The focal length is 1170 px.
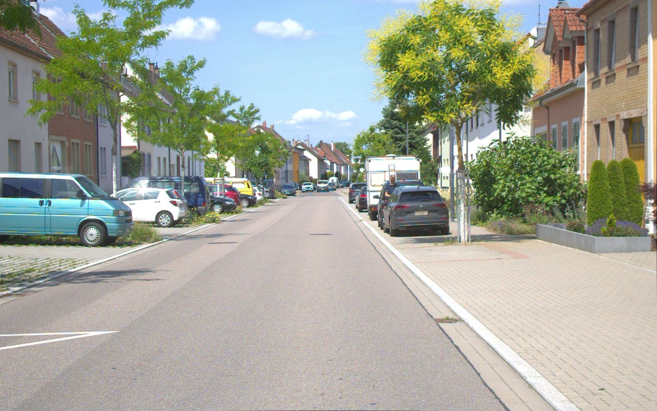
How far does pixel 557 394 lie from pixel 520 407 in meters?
0.44

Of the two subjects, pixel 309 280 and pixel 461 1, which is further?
pixel 461 1

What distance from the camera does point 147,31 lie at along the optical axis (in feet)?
107

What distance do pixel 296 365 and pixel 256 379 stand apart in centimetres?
78

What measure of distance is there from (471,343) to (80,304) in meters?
6.49

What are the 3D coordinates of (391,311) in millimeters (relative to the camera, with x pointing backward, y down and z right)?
(-14524, 1348, 814)

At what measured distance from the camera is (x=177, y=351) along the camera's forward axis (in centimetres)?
1110

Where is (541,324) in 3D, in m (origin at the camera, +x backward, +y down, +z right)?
(-12.66, 1.32, 2.33)

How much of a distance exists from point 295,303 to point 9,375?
5.99 metres

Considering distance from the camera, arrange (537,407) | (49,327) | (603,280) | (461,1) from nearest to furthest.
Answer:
(537,407)
(49,327)
(603,280)
(461,1)

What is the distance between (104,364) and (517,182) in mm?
28418

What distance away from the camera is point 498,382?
9251 millimetres

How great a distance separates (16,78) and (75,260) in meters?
23.0

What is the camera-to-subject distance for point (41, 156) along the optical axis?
49937mm

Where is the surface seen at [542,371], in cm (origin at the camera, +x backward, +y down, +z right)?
(-960, 138, 177)

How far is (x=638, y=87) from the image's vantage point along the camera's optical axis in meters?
32.1

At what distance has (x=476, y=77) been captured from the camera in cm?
2856

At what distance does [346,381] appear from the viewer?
9277 mm

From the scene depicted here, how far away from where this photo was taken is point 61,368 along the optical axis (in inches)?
398

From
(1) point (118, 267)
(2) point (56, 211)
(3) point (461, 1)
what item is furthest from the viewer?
(2) point (56, 211)

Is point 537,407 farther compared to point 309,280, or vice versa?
point 309,280

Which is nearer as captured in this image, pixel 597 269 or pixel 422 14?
pixel 597 269

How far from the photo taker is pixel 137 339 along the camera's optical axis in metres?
11.9
